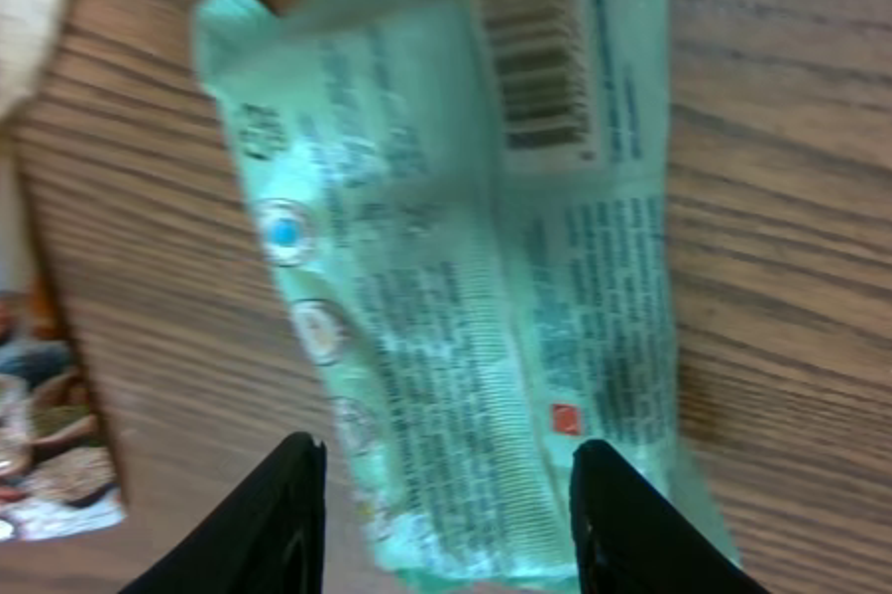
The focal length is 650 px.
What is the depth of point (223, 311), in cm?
14.7
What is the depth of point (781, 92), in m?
0.114
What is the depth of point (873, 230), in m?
0.120
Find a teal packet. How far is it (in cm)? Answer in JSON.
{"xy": [445, 99], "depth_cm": 9.9}
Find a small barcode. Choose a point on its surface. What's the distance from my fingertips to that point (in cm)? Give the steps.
Where the fingertips would meet: pixel (462, 470), depth ≈ 9.5 cm
Small barcode: pixel (530, 10), depth ≈ 9.4 cm
Ahead = object depth - fingertip depth = 9.4 - 9.5 = -0.1 cm
Right of the fingertips ≈ 1.0 cm
Down from the fingertips ≈ -6.8 cm
Distance = √(ahead² + right² + down²) = √((-0.1)² + 1.0² + (-6.8)²) = 6.9 cm
